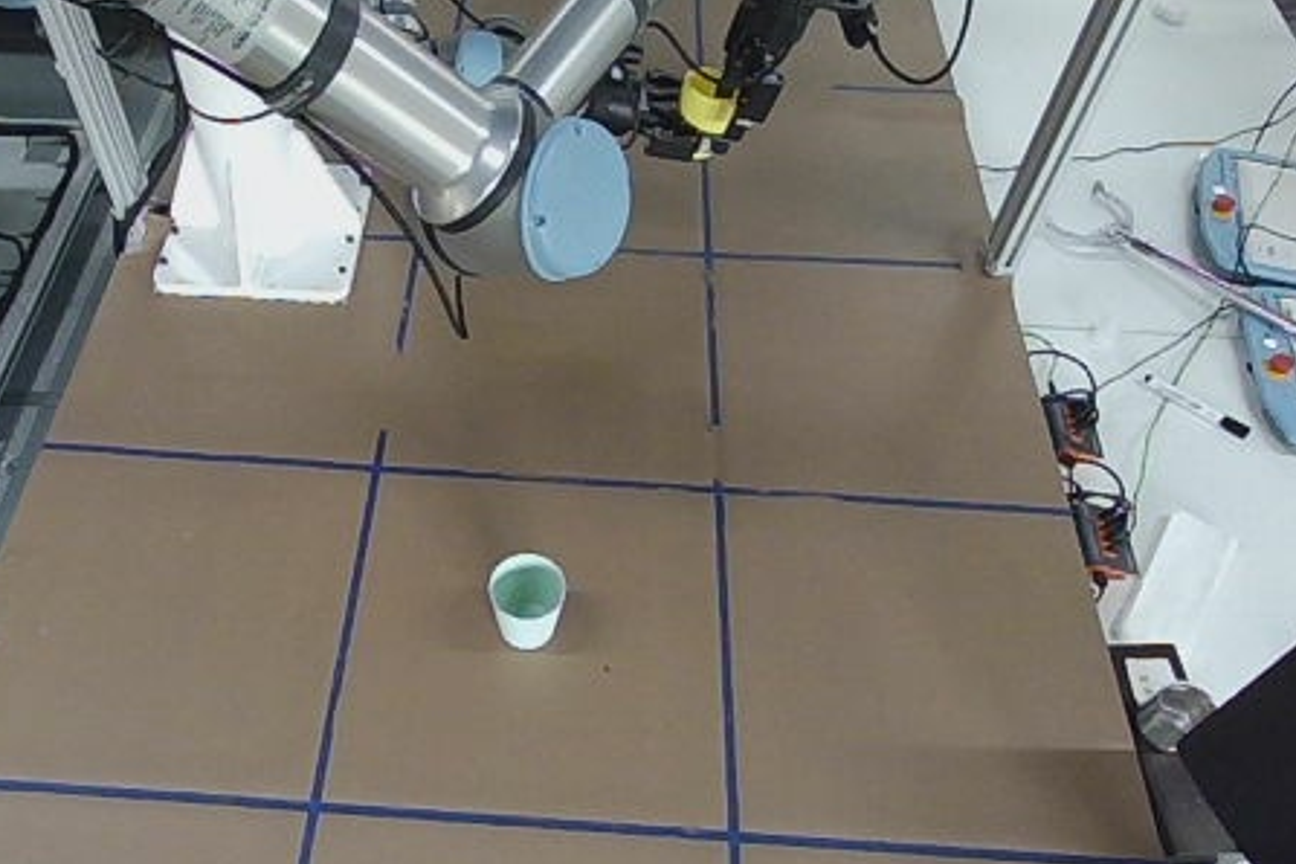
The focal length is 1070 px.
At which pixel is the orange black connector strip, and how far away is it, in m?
(1103, 526), 1.281 m
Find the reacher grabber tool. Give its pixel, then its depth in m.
(1253, 302), 1.518 m
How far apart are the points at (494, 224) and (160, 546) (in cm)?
60.5
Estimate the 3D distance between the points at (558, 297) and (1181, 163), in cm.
111.2
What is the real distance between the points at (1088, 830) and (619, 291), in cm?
82.6
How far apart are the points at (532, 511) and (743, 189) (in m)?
0.645
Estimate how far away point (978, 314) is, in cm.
139.8
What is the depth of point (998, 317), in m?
1.399
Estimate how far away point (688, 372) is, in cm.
134.6
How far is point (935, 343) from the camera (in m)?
1.372
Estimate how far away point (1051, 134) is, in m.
1.260
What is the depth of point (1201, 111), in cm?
182.8
